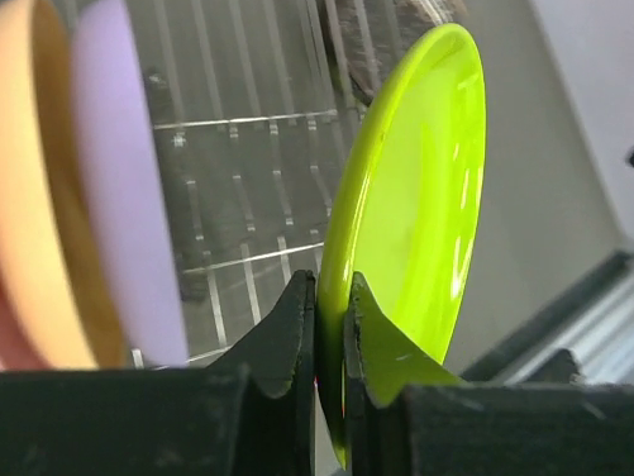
distance camera to point (x=494, y=274) = 0.519 metres.
foreground pick, point (x=287, y=184) vs point (x=15, y=171) = Point (x=15, y=171).
distance between point (x=15, y=171) and point (x=242, y=60) = 0.284 metres.
depth at point (x=587, y=103) = 0.596 metres.
closest between point (x=477, y=323) and point (x=242, y=60) = Point (x=242, y=60).
point (x=461, y=351) depth = 0.495 metres.
